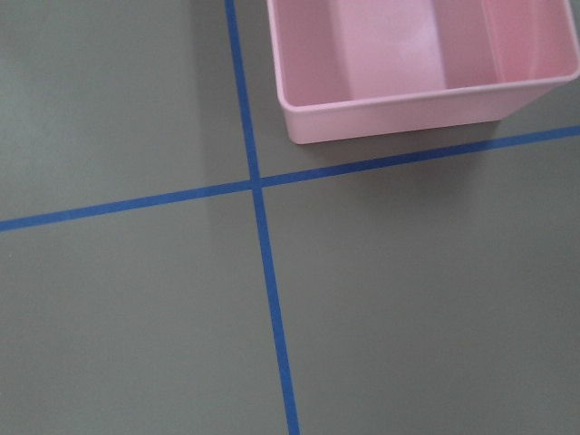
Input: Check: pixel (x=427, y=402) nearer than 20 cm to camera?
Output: no
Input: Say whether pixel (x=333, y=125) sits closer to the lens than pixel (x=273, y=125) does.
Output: yes
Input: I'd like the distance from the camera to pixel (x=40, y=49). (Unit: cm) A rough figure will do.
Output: 43 cm
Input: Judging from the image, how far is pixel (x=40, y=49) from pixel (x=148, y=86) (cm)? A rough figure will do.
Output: 12 cm
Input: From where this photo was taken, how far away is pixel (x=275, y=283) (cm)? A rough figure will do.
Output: 40 cm
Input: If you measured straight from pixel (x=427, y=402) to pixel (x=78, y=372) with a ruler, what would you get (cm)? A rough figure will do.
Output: 32 cm
